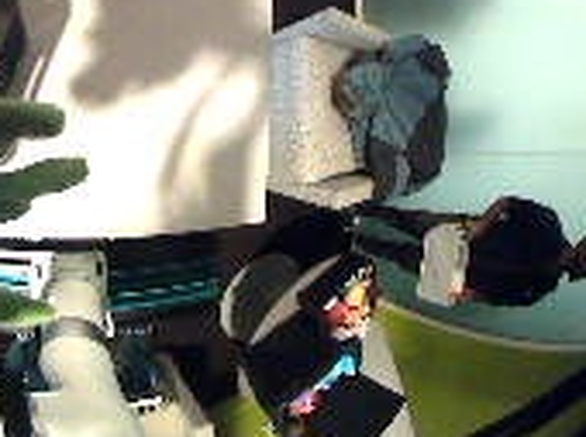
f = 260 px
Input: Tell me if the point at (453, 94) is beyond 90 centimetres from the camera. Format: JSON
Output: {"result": true}
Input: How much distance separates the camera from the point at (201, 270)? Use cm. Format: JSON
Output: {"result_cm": 55}
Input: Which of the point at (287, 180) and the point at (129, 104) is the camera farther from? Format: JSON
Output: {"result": "point at (287, 180)"}
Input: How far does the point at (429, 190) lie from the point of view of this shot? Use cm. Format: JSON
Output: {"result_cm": 194}
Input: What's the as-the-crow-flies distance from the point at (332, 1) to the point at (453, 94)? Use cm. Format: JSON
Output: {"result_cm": 120}
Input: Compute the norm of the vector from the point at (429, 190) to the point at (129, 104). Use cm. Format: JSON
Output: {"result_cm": 208}
